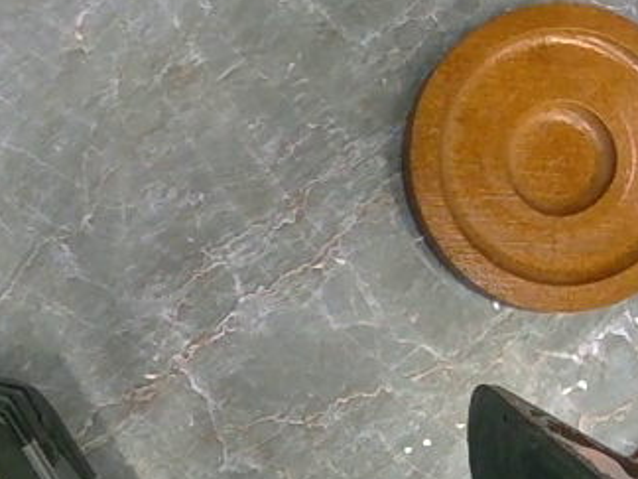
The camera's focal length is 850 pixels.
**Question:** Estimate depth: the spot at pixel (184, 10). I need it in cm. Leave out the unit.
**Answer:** 31.2

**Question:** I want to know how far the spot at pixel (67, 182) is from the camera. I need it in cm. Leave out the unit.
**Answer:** 30.1

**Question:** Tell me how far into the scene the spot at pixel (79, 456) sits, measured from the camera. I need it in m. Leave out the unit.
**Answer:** 0.279

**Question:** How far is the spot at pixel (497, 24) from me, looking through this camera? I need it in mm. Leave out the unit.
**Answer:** 312

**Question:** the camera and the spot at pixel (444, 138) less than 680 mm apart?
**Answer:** Yes.

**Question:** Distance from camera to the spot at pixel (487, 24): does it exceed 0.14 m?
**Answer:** Yes.

